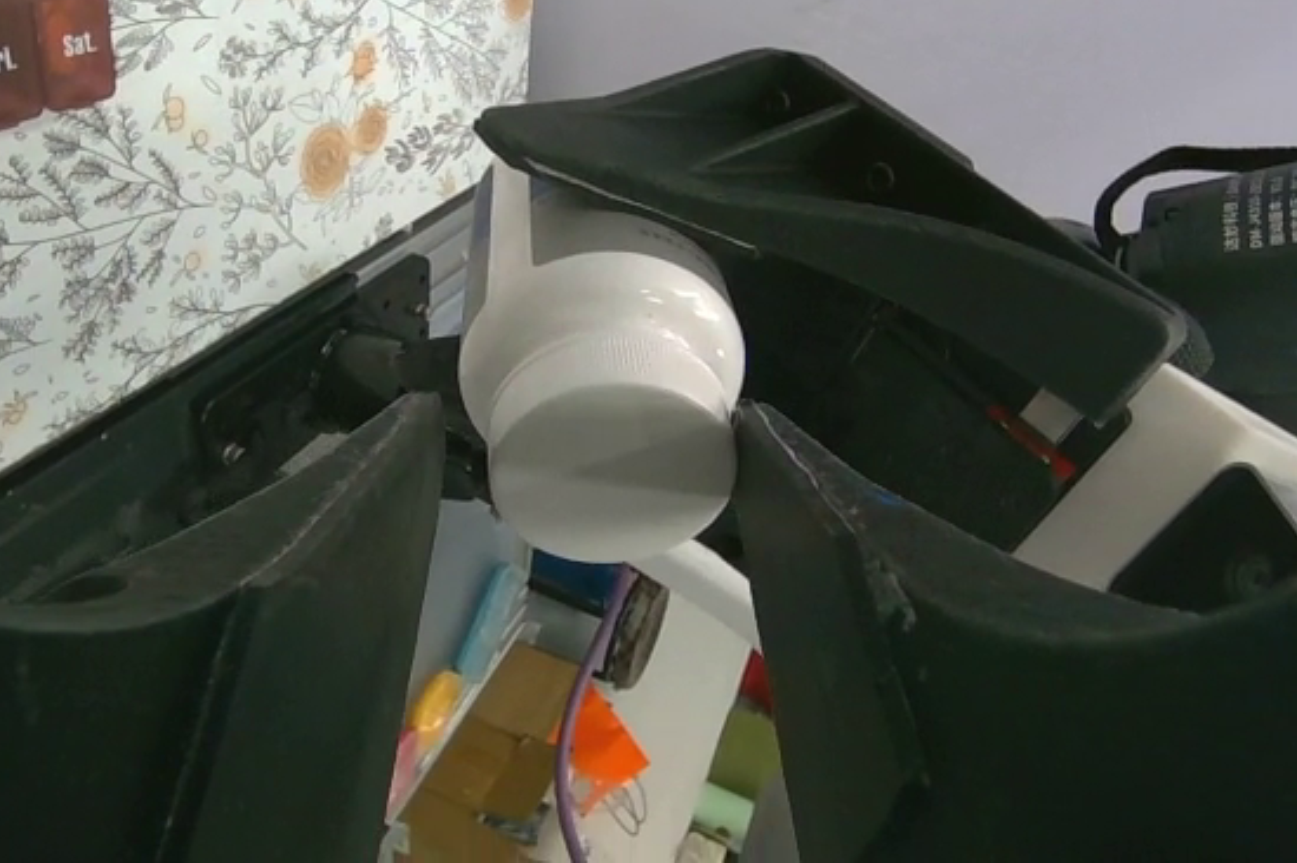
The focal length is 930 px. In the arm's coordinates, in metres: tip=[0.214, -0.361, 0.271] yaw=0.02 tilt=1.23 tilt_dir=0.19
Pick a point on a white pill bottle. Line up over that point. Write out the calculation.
White pill bottle: pixel (600, 326)
Going straight down, the gripper lands at: (586, 417)
Offset right in the image ≈ 0.003 m
Offset up in the image ≈ 0.018 m
Image right, in the arm's axes = (cos(yaw), sin(yaw)) = (cos(0.02), sin(0.02)) = (1.000, 0.020)
Image up, in the arm's axes = (-sin(yaw), cos(yaw)) = (-0.020, 1.000)
Move = offset right × image right + offset up × image up = 0.003 × (1.000, 0.020) + 0.018 × (-0.020, 1.000) = (0.003, 0.018) m
New position = tip + move = (0.214, -0.361) + (0.003, 0.018) = (0.217, -0.343) m
Distance to move = √(0.003² + 0.018²) = 0.018 m
Lined up already (within 0.02 m)? 0.018 < 0.02, so yes
